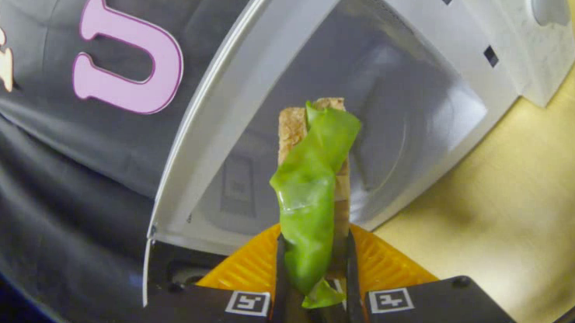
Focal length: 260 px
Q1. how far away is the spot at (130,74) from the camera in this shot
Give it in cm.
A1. Around 44.2 centimeters.

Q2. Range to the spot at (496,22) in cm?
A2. Around 8.9 centimeters.

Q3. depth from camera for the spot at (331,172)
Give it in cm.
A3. Around 11.5 centimeters.

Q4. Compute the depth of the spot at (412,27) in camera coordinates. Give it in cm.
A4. Around 11.4 centimeters.

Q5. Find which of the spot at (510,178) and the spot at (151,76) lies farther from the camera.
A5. The spot at (151,76).

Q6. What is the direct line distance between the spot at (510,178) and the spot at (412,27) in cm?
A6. Around 19.1 centimeters.

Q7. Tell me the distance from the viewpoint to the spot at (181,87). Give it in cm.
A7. Around 49.0 centimeters.

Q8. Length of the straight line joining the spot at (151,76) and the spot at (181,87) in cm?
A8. Around 7.7 centimeters.

